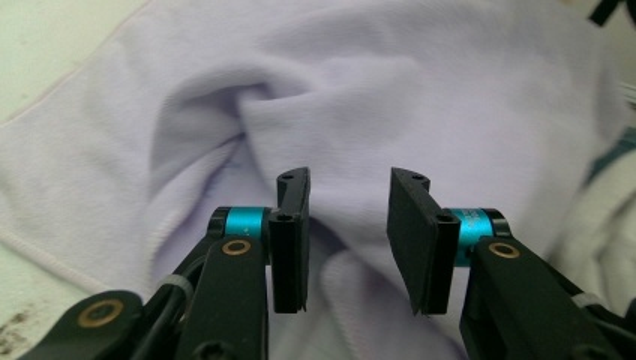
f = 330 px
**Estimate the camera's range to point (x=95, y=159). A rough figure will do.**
approximately 20 centimetres

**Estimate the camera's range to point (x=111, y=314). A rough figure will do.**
approximately 5 centimetres

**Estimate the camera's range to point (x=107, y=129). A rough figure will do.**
approximately 21 centimetres

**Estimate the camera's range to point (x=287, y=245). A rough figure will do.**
approximately 8 centimetres

